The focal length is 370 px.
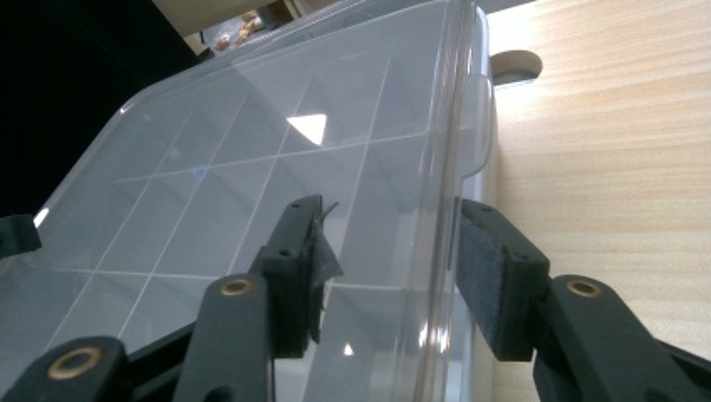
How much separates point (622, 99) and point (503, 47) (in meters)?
0.098

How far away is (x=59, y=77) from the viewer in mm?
938

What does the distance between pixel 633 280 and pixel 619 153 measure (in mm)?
74

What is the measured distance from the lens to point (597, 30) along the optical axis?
250mm

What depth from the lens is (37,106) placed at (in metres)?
0.900

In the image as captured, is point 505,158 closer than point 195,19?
Yes

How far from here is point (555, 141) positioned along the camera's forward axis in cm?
21.8

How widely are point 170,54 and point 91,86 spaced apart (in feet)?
0.967

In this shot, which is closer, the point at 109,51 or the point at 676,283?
the point at 676,283

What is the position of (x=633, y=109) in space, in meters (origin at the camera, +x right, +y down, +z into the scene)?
(0.160, -0.053, 0.207)

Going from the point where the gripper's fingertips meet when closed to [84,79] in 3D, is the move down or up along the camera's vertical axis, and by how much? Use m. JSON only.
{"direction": "up", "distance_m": 0.344}

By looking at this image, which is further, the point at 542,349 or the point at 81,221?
the point at 81,221

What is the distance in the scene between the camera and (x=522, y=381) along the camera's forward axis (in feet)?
0.522

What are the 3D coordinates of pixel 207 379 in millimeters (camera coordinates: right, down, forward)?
(-20, 24, 50)

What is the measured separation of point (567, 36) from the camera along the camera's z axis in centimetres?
25.9

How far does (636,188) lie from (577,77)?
9.0 centimetres

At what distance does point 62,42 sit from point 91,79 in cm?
10.1

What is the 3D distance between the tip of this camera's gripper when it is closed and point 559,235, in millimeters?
123

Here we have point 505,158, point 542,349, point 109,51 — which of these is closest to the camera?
point 542,349

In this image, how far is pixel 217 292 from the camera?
0.068 meters

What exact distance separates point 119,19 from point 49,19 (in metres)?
0.185

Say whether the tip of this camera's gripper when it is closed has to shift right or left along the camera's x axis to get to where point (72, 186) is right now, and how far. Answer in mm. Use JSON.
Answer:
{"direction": "left", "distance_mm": 240}

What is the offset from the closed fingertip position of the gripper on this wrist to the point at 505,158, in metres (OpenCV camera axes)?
(0.086, -0.036, 0.114)

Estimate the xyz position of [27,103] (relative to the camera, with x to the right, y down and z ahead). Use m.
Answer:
(-0.799, -0.243, 0.885)

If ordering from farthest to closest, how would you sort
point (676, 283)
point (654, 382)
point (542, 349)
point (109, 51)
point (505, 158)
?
1. point (109, 51)
2. point (505, 158)
3. point (676, 283)
4. point (542, 349)
5. point (654, 382)

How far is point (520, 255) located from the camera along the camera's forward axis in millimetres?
74

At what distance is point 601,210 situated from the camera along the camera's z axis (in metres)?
0.185
